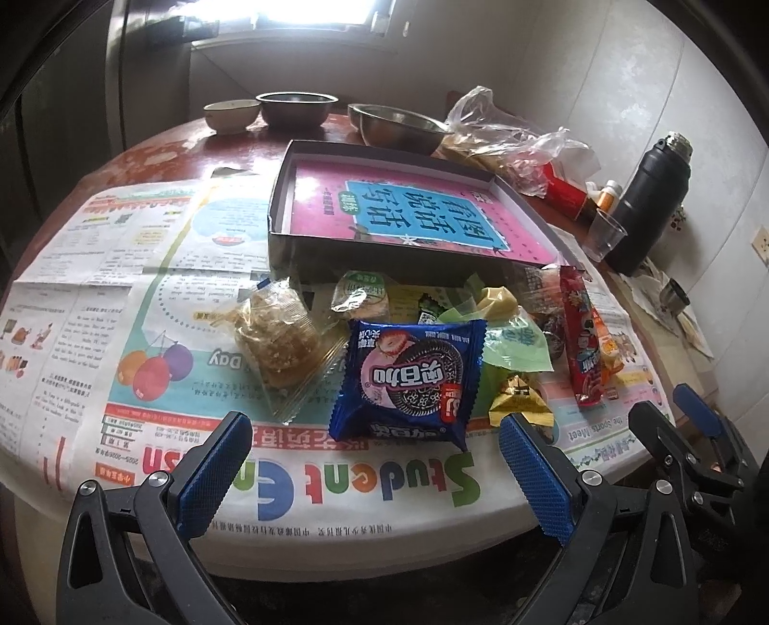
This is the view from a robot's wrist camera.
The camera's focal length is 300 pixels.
Question: Would the blue cookie pack near 409,382 make it through a 2.8 centimetres-wide passage?
1: No 2: Yes
Answer: 1

Question: Which is nearer in depth, the small ceramic bowl near 230,116 or the blue cookie pack near 409,382?
1: the blue cookie pack 2: the small ceramic bowl
Answer: 1

